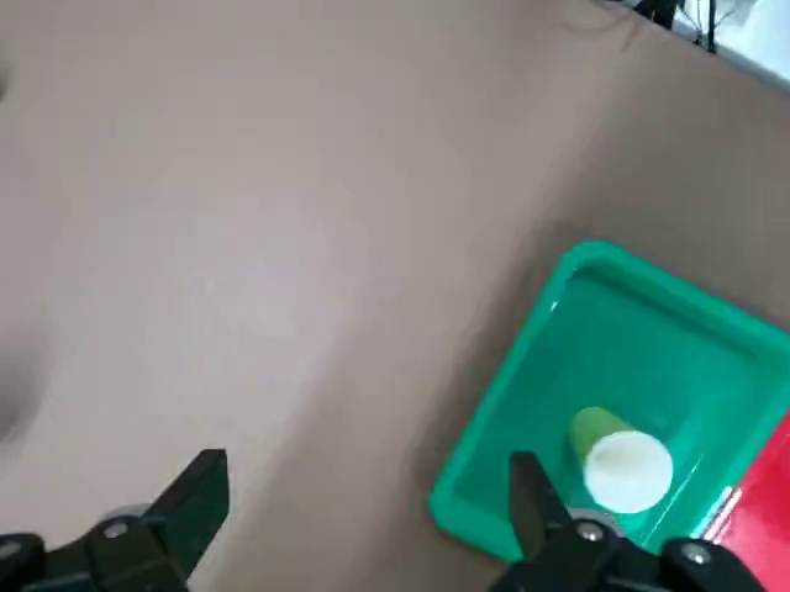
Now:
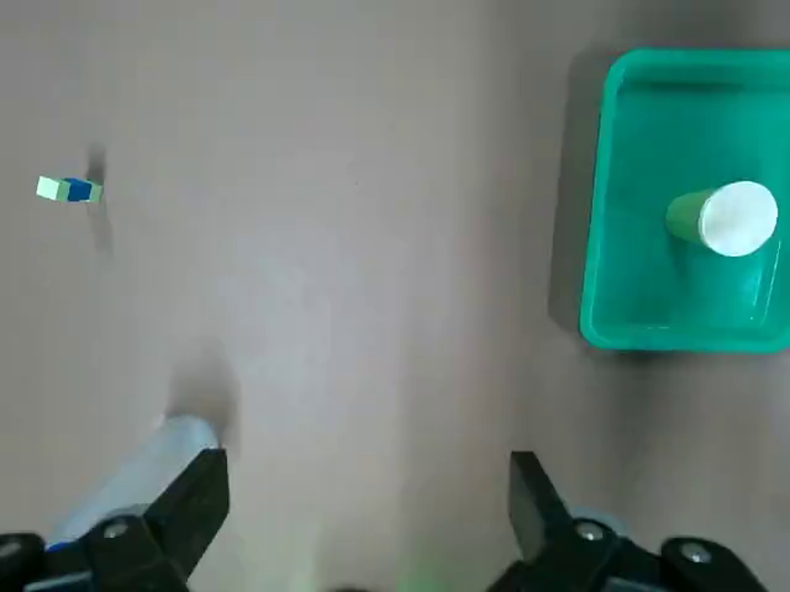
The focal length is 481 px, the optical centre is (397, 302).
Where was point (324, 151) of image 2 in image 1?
[247, 193]
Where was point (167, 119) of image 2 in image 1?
[96, 81]
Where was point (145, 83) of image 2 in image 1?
[88, 33]
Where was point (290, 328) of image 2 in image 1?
[131, 358]
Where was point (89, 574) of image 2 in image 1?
on the gripper
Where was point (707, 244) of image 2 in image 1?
[586, 485]
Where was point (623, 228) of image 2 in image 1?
[523, 414]
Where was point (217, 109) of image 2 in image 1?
[154, 97]
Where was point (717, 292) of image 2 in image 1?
hidden
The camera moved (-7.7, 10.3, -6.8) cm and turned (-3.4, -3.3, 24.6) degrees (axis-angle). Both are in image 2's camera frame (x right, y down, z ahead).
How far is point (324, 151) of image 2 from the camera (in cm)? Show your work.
In image 1: (247, 193)
Lens distortion: small
Corrected for the turn = (247, 193) rotated by (3.4, 3.3, -24.6) degrees = (237, 232)
Disparity in x = 237 - 324 = -87 px
Pixels from centre = 237 - 397 = -160 px
Depth = (focal length * move right - pixels from centre * move ahead) / disparity = (481 * (-7.7) - (-160) * (-6.8)) / (-87) = (-3703.7 - 1088) / (-87) = -4791.7 / (-87) = 55.1 cm
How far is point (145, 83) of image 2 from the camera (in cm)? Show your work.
In image 1: (88, 33)
Lens distortion: small
Corrected for the turn = (88, 33) rotated by (3.4, 3.3, -24.6) degrees = (31, 155)
Disparity in x = 31 - 145 = -114 px
Pixels from centre = 31 - 397 = -366 px
Depth = (focal length * move right - pixels from centre * move ahead) / disparity = (481 * (-7.7) - (-366) * (-6.8)) / (-114) = (-3703.7 - 2488.8) / (-114) = -6192.5 / (-114) = 54.3 cm
